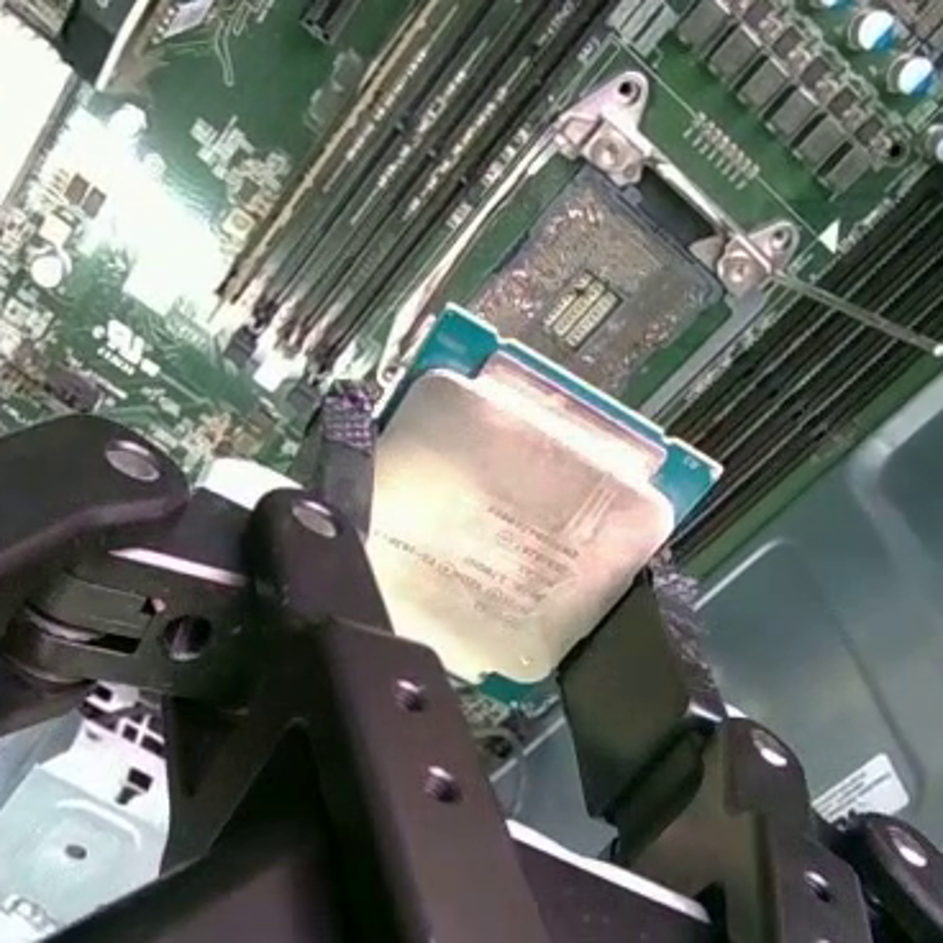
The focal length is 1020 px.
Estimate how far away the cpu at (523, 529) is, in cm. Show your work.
Physical size ≈ 4.3 cm
Edge pixels: (374, 436), (622, 591)
Size in pixels = √((622 - 374)² + (591 - 436)²) = 292 px
Distance from the camera = focal length × physical size / size in pixels = 1020 × 4.3 / 292 = 15.0 cm
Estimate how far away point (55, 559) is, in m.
0.09
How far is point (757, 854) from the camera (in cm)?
9.6
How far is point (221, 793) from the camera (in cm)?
9.7
